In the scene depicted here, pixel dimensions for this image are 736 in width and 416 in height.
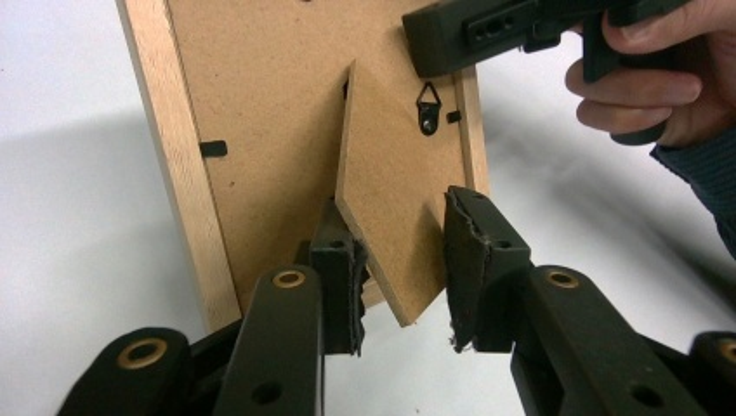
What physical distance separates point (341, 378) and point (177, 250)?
7.9 cm

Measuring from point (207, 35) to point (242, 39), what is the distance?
11 mm

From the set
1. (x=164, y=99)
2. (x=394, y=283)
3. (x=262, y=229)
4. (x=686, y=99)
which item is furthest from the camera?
(x=686, y=99)

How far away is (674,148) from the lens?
205 mm

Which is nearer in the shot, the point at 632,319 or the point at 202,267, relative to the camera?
the point at 202,267

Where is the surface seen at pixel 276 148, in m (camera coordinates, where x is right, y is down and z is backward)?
(-0.031, -0.021, -0.130)

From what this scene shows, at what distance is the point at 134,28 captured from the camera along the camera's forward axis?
0.102 m

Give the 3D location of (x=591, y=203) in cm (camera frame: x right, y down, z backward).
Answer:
(14.9, -0.2, -24.8)

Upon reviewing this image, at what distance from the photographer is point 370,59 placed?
5.92 inches

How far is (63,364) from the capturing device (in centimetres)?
11.4

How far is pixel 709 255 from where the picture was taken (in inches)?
10.10

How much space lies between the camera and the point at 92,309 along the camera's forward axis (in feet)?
0.411

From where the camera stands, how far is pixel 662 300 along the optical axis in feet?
0.702

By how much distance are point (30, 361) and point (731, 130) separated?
301 mm

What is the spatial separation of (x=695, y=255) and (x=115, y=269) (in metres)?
0.334

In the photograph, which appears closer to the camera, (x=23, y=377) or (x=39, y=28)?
(x=23, y=377)

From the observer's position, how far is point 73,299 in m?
0.125

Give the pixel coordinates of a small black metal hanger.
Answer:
(426,106)
